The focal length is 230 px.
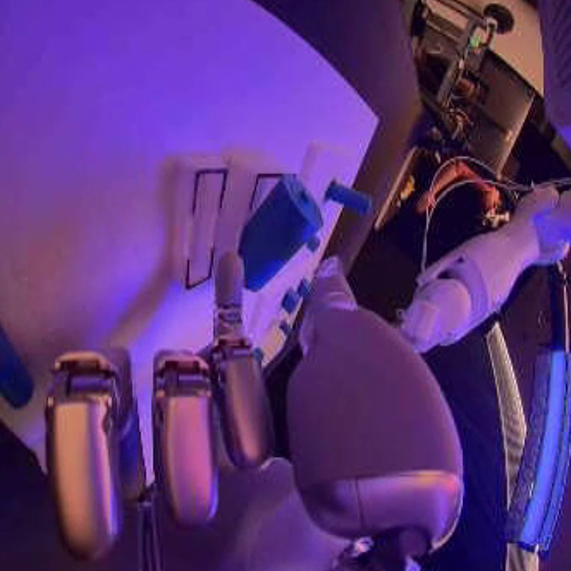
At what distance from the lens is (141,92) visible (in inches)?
2.54

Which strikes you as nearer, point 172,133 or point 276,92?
point 172,133

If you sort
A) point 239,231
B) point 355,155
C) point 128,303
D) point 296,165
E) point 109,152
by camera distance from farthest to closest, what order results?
1. point 355,155
2. point 296,165
3. point 239,231
4. point 128,303
5. point 109,152

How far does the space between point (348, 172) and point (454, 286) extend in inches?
8.91

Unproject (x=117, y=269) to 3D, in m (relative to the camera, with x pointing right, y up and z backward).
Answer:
(-0.076, 0.008, -0.089)

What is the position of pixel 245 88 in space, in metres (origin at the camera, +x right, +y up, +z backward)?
(-0.019, 0.080, -0.102)

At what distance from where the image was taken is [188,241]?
0.361ft

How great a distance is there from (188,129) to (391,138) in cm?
40.1

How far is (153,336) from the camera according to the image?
0.421ft

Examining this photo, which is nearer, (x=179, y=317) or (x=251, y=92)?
(x=251, y=92)

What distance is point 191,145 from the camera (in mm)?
95

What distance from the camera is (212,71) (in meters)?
0.084

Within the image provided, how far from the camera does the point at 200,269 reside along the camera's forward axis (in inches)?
4.94

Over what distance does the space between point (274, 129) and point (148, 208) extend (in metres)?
0.085

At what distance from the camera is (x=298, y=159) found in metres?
0.172

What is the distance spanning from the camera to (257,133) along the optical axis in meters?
0.125

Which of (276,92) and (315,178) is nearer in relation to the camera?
(276,92)

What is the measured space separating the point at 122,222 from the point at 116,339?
54 mm

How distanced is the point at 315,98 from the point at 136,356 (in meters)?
0.185

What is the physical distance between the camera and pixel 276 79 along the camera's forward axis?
0.114 metres

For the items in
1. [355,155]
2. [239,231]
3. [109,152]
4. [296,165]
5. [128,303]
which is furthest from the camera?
[355,155]

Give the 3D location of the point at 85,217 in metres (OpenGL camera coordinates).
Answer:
(-0.074, 0.024, -0.066)
